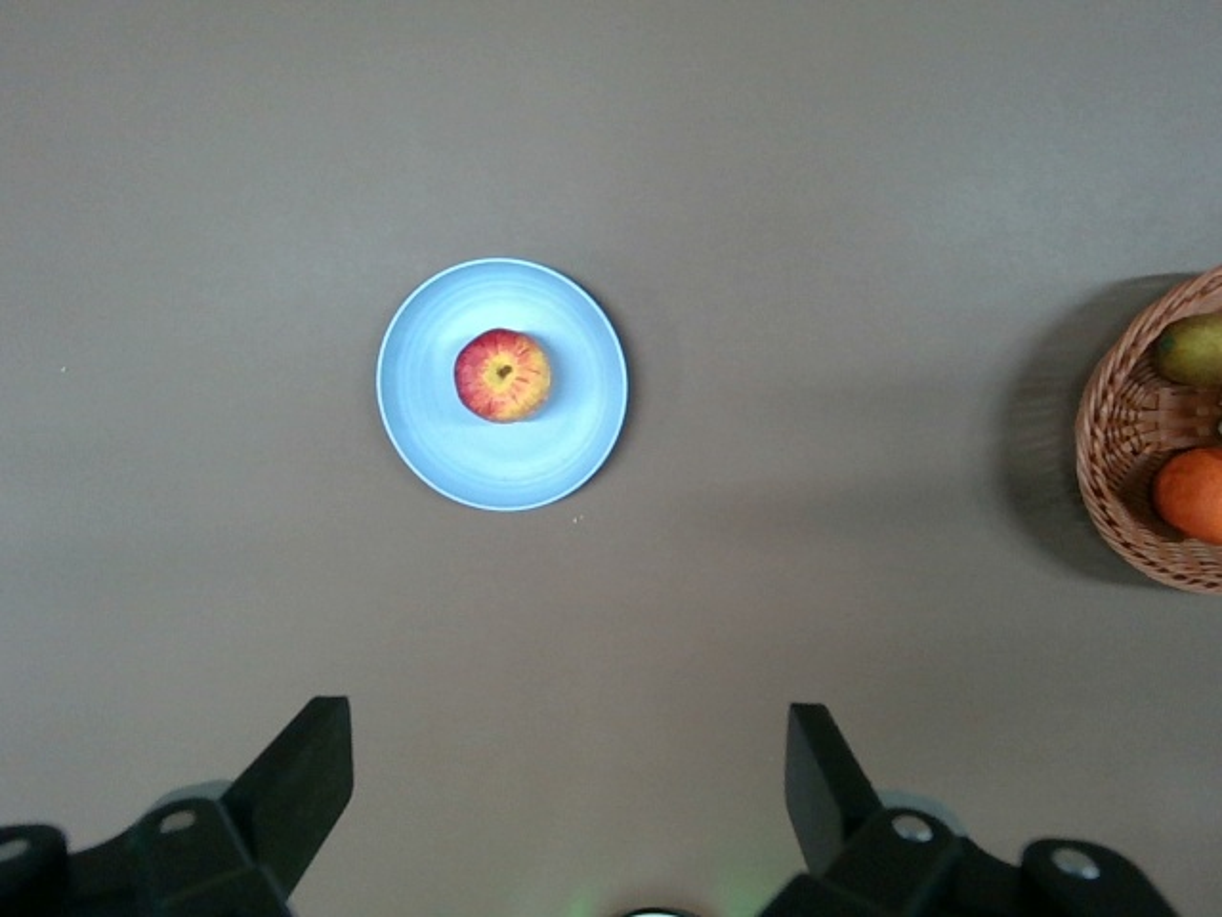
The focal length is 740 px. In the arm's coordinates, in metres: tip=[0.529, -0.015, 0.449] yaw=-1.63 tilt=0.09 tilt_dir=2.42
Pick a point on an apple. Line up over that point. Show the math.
Apple: at (503, 377)
Going straight down, the gripper lands at: (635, 455)
Gap right in the image ≈ -0.095 m
Gap up in the image ≈ 0.067 m
Image right, in the arm's axes = (cos(yaw), sin(yaw)) = (cos(-1.63), sin(-1.63)) = (-0.059, -0.998)
Image up, in the arm's axes = (-sin(yaw), cos(yaw)) = (0.998, -0.059)
Move = gap right · image right + gap up · image up = -0.095 · (-0.059, -0.998) + 0.067 · (0.998, -0.059) = (0.072, 0.091) m
Target = tip + move = (0.529, -0.015) + (0.072, 0.091) = (0.601, 0.076) m
Distance to move = √(0.072² + 0.091²) = 0.116 m
Lined up to begin with (within 0.02 m)? 0.116 ≥ 0.02, so no
